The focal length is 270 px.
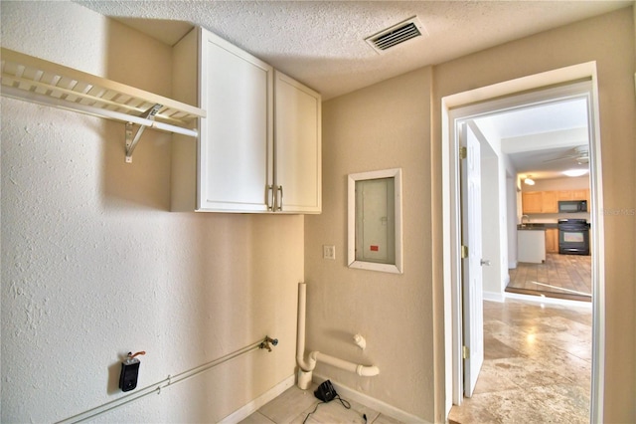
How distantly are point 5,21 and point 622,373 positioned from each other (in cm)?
307

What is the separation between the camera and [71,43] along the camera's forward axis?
1.22 m

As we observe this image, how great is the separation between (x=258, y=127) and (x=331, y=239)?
1080 mm

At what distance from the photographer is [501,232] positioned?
448 centimetres

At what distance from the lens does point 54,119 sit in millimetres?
1167

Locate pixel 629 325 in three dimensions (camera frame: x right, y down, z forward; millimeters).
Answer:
(1441, 526, 1229)

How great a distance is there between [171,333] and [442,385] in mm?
1717

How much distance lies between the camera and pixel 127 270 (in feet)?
4.46

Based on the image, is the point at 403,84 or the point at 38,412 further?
the point at 403,84

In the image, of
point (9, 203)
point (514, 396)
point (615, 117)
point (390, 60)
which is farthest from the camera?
point (514, 396)

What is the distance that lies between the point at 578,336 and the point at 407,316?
2.84 metres

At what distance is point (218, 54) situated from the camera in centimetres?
144

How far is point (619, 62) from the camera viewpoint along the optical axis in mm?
1281

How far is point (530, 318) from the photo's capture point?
368 cm

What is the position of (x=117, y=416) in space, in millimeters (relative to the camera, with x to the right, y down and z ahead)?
(-989, 1008, 1312)

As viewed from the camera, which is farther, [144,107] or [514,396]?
[514,396]

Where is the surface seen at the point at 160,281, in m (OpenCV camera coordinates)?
(-0.87, 0.38, 1.47)

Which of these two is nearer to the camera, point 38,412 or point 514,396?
point 38,412

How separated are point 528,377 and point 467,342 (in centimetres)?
100

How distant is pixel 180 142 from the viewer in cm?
145

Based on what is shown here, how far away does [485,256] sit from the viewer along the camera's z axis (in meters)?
4.62

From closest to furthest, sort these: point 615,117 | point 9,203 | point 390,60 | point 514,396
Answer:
point 9,203
point 615,117
point 390,60
point 514,396

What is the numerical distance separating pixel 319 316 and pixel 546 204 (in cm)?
1047
